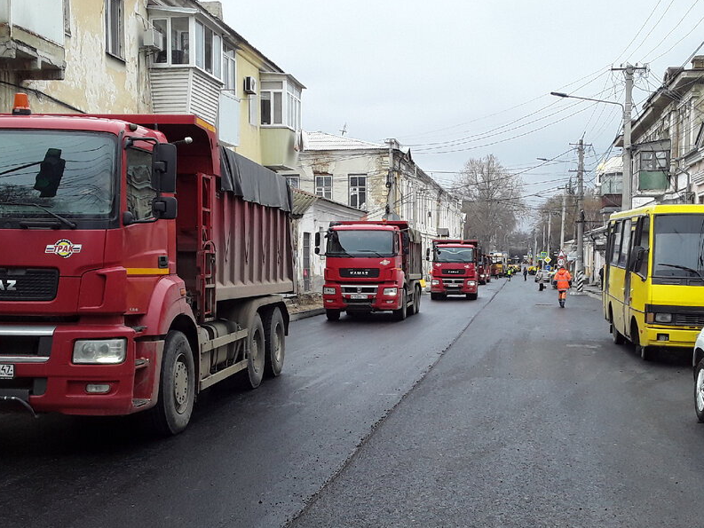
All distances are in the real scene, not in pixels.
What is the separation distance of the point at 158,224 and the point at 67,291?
1.30 m

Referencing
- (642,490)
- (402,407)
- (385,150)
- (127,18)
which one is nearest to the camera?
(642,490)

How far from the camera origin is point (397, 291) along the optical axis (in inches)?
959

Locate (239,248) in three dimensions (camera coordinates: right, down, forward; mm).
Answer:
(-1358, -177, 10792)

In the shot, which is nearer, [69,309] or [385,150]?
[69,309]

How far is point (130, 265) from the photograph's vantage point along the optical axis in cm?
725

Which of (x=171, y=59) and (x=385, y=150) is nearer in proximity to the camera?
(x=171, y=59)

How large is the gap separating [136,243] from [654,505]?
448cm

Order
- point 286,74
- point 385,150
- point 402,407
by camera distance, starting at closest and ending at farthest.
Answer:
point 402,407, point 286,74, point 385,150

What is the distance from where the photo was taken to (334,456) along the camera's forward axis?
7345 mm

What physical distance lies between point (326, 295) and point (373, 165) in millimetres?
38402

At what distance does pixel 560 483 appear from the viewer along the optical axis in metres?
6.43

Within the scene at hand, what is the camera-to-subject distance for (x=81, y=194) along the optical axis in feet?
23.4

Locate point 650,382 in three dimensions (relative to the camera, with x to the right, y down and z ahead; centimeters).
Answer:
(411, 164, 1217)

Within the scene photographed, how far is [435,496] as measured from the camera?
6079mm

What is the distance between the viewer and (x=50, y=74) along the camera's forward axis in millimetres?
17870

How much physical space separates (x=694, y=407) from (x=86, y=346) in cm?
669

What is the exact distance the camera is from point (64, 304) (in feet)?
22.5

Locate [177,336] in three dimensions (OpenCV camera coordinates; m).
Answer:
(-1.59, 0.67, 8.15)

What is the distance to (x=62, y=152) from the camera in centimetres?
729

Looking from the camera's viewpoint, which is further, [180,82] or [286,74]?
[286,74]

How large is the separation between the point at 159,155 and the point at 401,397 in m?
4.54

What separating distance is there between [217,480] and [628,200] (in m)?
32.5
